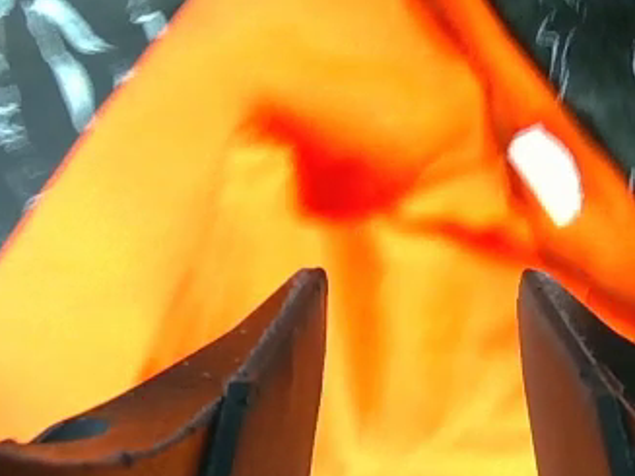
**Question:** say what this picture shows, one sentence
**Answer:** A blurry close-up of bright orange fabric on a dark, shiny surface, with two gripper fingers at the bottom of the frame.

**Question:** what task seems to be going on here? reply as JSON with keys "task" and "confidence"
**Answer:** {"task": "handling a piece of orange fabric, possibly to grasp or fold it", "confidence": "medium"}

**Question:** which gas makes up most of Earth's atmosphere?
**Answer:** Nitrogen

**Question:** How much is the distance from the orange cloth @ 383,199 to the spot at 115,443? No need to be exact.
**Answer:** Approximately 163 mm.

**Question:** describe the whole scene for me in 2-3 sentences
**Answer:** Bright orange, wrinkled fabric fills most of the view, with deeper red-orange shadows in its folds and a white oval patch near the right side. Dark, glossy surface with pale reflections shows in the top corners. Two dark-edged gripper fingers reach in from the bottom, and the image is quite blurry.

